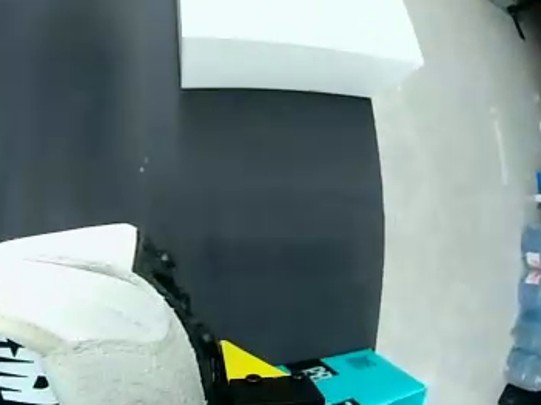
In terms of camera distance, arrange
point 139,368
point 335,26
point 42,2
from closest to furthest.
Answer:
point 139,368 < point 335,26 < point 42,2

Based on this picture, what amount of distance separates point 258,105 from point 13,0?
1.532 feet

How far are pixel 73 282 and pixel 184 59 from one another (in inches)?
12.89

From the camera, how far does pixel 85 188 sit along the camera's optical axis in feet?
1.236

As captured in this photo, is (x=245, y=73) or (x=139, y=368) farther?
(x=245, y=73)

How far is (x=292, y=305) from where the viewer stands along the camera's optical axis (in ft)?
1.484

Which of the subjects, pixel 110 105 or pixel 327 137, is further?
pixel 327 137

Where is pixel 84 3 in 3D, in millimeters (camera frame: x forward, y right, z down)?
(386, -270, -328)

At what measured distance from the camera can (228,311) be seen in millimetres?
425

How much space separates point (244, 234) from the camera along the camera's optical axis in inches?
17.20

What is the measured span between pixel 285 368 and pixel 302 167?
292mm

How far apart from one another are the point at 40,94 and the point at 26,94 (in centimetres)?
2.4

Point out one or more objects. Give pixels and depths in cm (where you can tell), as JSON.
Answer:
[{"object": "shoe", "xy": [11, 358]}, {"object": "shoebox", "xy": [356, 396], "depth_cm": 34.0}]

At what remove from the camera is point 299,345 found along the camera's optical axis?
0.453 metres

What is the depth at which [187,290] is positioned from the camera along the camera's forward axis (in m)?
0.410

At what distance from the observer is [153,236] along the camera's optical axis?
1.314 feet

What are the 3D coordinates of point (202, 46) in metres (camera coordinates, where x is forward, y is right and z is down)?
(0.309, -0.063, -0.164)

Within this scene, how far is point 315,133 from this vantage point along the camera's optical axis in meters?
0.477
